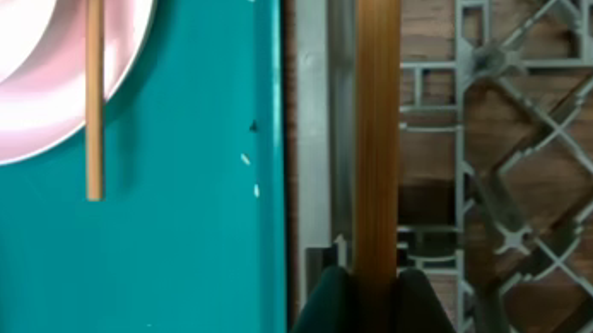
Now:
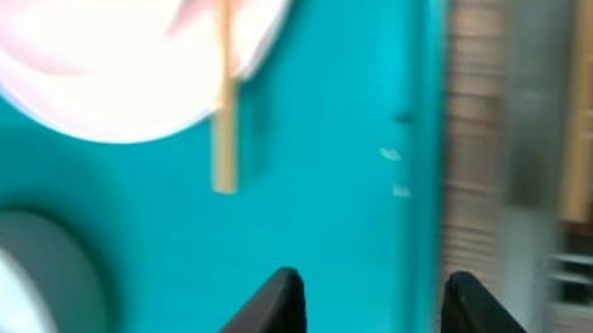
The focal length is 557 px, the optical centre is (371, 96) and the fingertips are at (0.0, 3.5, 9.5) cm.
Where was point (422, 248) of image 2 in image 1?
[276, 241]
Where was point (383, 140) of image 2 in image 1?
[240, 148]
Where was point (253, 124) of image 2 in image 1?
[122, 142]
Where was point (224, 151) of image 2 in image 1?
[93, 163]
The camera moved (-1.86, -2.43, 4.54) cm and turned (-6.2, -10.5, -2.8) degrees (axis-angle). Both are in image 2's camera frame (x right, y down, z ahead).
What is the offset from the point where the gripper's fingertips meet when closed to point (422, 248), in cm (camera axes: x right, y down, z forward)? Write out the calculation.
In image 1: (276, 241)
Lens distortion: small
With the camera's turn undone = (276, 241) rotated by (6.2, 10.5, 2.8) degrees = (375, 174)
Parallax in y = 174 - 248 = -74 px
Pixels from centre = 174 - 96 = 78 px
Depth = (focal length · move down - pixels from centre · move ahead) / parallax = (557 · (-2.43) - 78 · 4.54) / (-74) = (-1353.51 - 354.12) / (-74) = -1707.63 / (-74) = 23.1 cm
Right of the camera = (x - centre x) · depth / focal length = (422 - 371) · 23.1 / 557 = 2.1 cm
Down from the camera = (y - centre y) · depth / focal length = (248 - 96) · 23.1 / 557 = 6.3 cm
From the fingertips = (right, down, depth) - fingertips = (2.1, 6.3, 23.1) - (0.0, 3.5, 9.5) = (2.1, 2.8, 13.6) cm
Between the fingers? no
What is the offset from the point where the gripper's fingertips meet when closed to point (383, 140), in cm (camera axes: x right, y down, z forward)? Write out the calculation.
In image 1: (240, 148)
Lens distortion: small
With the camera's turn undone = (240, 148) rotated by (6.2, 10.5, 2.8) degrees = (344, 83)
Parallax in y = 83 - 140 = -57 px
Pixels from centre = 83 - 96 = -13 px
Depth = (focal length · move down - pixels from centre · move ahead) / parallax = (557 · (-2.43) - (-13) · 4.54) / (-57) = (-1353.51 - (-59.02)) / (-57) = -1294.49 / (-57) = 22.7 cm
Right of the camera = (x - centre x) · depth / focal length = (383 - 371) · 22.7 / 557 = 0.5 cm
Down from the camera = (y - centre y) · depth / focal length = (140 - 96) · 22.7 / 557 = 1.8 cm
From the fingertips = (right, down, depth) - fingertips = (0.5, 1.8, 22.7) - (0.0, 3.5, 9.5) = (0.5, -1.7, 13.2) cm
Between the fingers? no
